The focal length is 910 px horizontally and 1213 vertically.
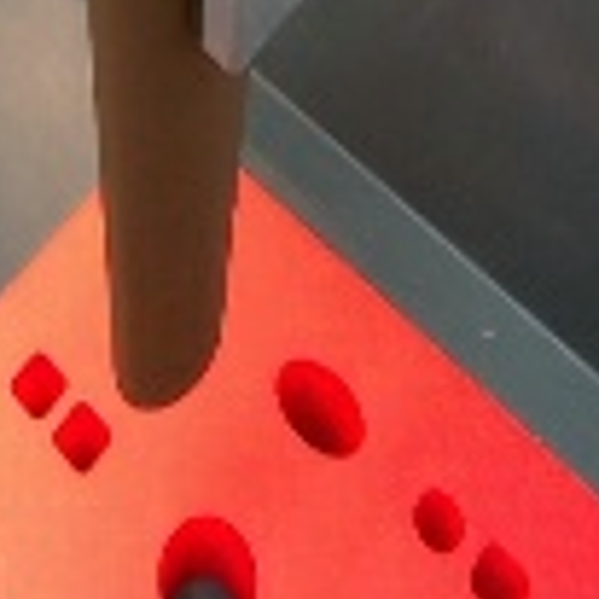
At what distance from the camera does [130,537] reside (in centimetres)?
33.5

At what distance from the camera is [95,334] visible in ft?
1.20

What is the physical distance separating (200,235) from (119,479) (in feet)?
0.59

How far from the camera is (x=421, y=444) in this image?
1.209 ft

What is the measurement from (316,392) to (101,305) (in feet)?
0.30

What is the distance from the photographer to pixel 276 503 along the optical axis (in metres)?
0.35

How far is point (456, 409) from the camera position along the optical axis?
0.38 metres

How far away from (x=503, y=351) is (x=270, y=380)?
5.14 inches

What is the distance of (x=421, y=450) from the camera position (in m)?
0.37

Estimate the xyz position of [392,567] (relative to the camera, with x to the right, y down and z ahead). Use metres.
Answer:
(0.031, 0.070, 0.347)

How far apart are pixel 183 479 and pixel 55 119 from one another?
18.9cm

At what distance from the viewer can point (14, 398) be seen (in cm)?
35.3

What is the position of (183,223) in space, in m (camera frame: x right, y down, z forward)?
(-0.022, -0.011, 0.174)

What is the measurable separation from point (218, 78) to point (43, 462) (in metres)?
0.22

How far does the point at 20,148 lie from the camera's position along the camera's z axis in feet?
1.49

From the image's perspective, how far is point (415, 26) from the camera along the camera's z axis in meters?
0.43

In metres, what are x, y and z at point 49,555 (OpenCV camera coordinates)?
(-0.090, 0.069, 0.328)

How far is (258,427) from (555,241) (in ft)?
0.53
